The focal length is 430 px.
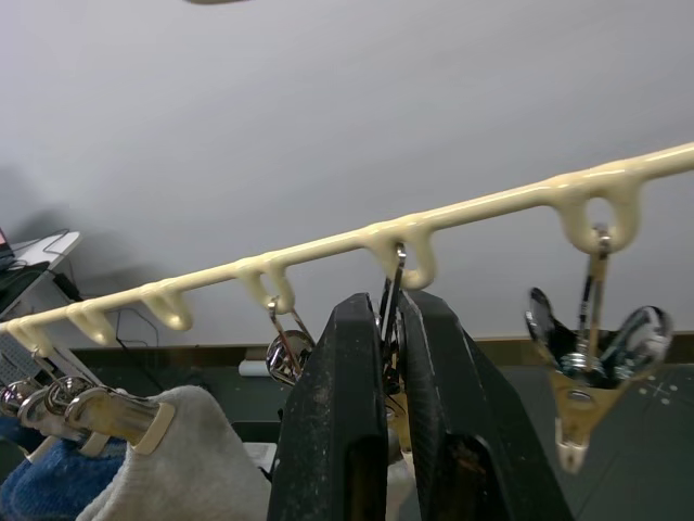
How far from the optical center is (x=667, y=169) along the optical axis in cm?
9.4

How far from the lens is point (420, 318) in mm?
83

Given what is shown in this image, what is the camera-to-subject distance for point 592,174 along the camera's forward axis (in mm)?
98

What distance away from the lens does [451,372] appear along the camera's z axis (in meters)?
0.068

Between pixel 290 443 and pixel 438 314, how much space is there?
3.7cm

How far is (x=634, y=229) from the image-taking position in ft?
0.338

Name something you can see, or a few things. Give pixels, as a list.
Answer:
- free clip (591,364)

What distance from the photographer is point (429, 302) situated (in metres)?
0.088

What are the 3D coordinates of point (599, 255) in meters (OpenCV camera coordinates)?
(0.067, -0.001, 0.110)

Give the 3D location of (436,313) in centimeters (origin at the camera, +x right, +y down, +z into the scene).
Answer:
(1.8, 1.1, 8.3)

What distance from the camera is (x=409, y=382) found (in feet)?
0.263

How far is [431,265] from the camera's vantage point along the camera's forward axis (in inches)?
4.23
